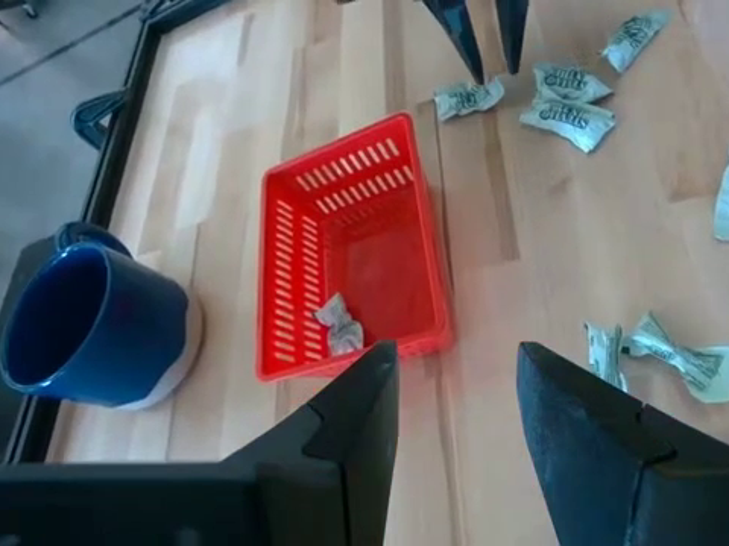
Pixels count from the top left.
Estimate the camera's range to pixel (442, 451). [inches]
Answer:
10.5 inches
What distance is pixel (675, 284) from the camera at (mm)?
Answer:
240 millimeters
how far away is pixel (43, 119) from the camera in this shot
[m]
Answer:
2.881 meters
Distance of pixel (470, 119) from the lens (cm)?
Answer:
35.3 centimeters
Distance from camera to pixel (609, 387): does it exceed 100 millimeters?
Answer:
no
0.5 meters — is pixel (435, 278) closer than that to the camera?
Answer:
yes
